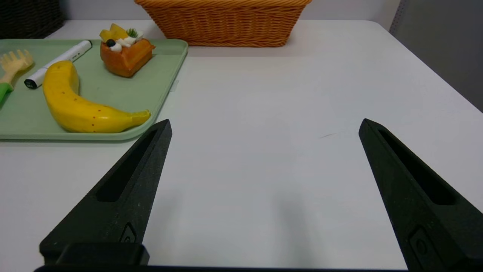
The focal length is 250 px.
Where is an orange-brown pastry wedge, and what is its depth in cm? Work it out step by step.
Position in the image: (125, 61)
Edge pixels: (103, 61), (151, 56)
Apparent span = sqrt((151 - 103)**2 + (61 - 56)**2) = 48 px
Actual span ~ 7.3 cm
Depth = focal length * actual span / apparent span = 250 * 7.3 / 48 = 38.0 cm
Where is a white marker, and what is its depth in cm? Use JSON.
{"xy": [34, 81], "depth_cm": 34.1}
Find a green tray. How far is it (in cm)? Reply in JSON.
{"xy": [136, 93], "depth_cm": 33.6}
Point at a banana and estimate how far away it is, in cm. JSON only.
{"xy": [81, 115], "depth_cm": 25.0}
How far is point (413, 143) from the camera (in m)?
0.26
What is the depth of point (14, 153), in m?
0.26
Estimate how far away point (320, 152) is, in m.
0.25
